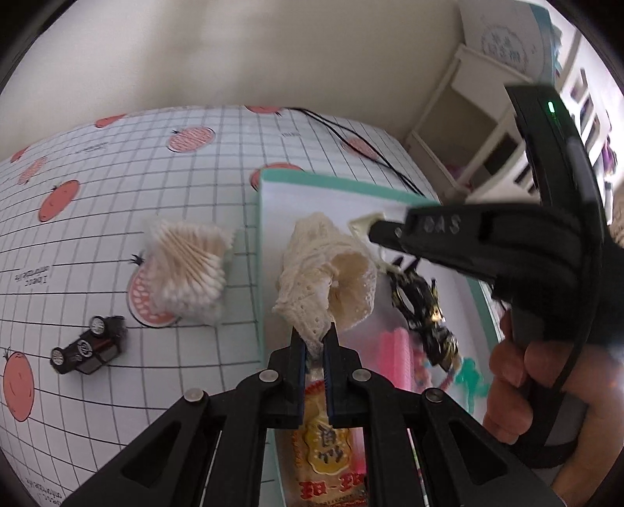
(1) Looking at this photo, is the surface at column 191, row 107 or the surface at column 272, row 441 farther from where the picture was taken?
Solution: the surface at column 191, row 107
(2) Say the depth of the surface at column 305, row 94. Report lengths in mm.
Solution: 390mm
(3) Is the surface at column 249, row 443 less than 20mm from the camera?
Solution: no
(4) Looking at this photo, what's the depth of the surface at column 470, row 322 in mm?
Solution: 223mm
(5) For this image, determine the depth of the surface at column 135, row 176. Report lengths in mm.
Solution: 204mm
(6) Let me know the depth of the surface at column 332, row 377. Report lengths in mm.
Solution: 78mm
(7) How much is the distance from the surface at column 470, row 322 to the surface at column 332, row 377 in mm?
Solution: 226mm
